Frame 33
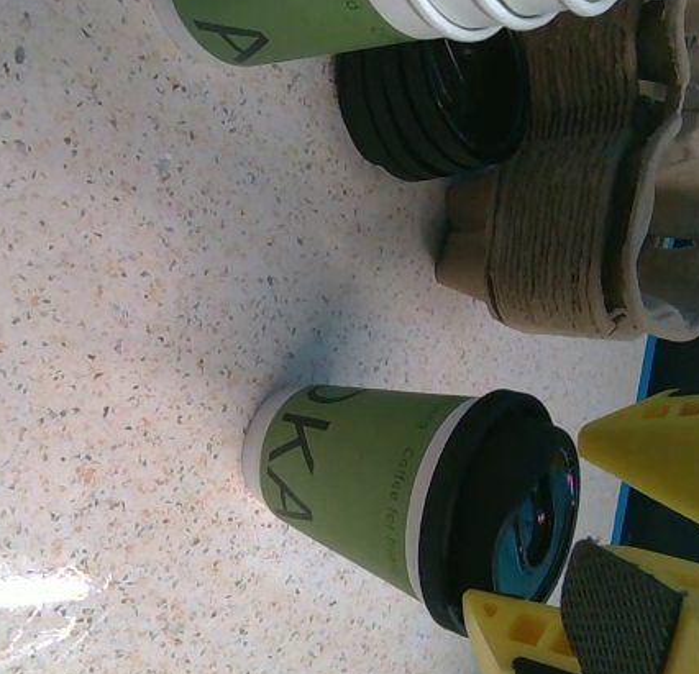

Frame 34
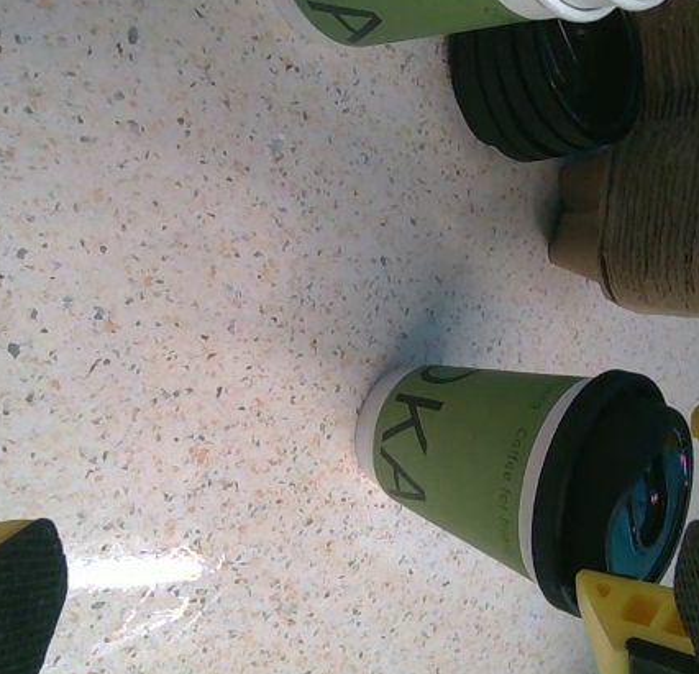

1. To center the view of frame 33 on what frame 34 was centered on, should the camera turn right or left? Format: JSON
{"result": "left"}
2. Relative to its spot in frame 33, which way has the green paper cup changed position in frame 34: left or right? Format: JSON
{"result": "right"}
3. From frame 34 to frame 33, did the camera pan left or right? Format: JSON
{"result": "right"}
